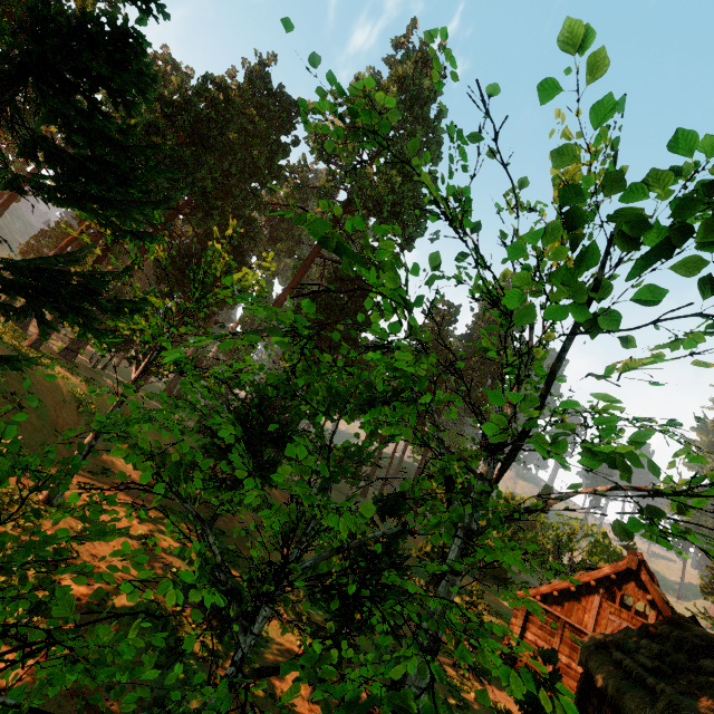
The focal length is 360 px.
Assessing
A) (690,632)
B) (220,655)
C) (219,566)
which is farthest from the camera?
(690,632)

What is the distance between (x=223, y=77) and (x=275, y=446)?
91.4 feet

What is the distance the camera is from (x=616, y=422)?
395cm

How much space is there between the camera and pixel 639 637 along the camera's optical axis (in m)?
13.2

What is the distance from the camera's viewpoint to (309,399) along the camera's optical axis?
5.14 meters

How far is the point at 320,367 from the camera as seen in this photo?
5.43 metres

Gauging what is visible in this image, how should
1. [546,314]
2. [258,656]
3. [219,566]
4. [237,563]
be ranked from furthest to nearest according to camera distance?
[237,563] → [258,656] → [546,314] → [219,566]

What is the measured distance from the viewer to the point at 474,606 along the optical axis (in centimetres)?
1723

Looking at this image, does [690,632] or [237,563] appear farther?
[237,563]

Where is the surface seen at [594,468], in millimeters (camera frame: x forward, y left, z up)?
(5527, -3671, -1719)

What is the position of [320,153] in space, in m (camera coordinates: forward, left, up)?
(35.72, 3.63, 20.37)

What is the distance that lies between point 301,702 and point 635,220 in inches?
533

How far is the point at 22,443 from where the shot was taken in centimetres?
1558

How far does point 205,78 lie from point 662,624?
4113 cm

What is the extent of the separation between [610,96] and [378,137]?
286 cm

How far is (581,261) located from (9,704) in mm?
5959

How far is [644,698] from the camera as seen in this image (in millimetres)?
10461

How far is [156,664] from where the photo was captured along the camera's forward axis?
7824 mm

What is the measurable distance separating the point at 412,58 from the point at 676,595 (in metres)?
114

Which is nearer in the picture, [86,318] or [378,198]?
[86,318]

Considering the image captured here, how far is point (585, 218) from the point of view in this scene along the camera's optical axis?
3.94m

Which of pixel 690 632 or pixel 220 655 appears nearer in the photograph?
pixel 220 655

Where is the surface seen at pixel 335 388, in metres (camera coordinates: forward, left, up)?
(5.34, 0.33, -0.48)
